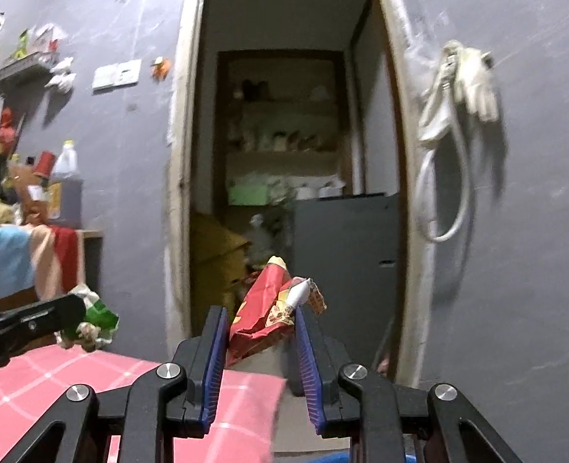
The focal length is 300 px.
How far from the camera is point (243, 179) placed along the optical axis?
80.74 inches

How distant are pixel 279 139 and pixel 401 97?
4.297 feet

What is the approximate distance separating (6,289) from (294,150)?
6.308 ft

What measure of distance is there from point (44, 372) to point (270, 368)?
1.29 metres

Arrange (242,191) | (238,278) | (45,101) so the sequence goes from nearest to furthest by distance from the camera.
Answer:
1. (45,101)
2. (238,278)
3. (242,191)

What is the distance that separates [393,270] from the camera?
3.960ft

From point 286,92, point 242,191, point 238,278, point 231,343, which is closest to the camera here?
point 231,343

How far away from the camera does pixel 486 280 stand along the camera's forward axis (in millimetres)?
659

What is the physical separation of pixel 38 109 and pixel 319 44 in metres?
1.94

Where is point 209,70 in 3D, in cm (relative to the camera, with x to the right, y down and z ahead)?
(-53.6, -120.8, 199.4)

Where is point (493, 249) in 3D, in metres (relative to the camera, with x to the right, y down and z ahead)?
(0.532, 0.042, 0.636)

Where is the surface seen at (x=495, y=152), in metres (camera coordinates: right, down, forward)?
(0.534, -0.195, 0.606)

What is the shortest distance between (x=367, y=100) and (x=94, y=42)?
153.6 cm

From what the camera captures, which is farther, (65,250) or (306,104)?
(306,104)

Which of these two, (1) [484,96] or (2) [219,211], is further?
(2) [219,211]

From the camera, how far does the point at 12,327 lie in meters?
0.09

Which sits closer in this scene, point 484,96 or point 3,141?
point 484,96

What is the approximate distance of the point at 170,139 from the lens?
0.79 m

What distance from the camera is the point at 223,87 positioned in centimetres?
200.7

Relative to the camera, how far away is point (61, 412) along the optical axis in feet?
0.17

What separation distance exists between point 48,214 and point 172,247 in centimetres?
36.5

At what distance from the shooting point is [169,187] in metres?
0.80

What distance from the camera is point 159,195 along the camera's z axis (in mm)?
791
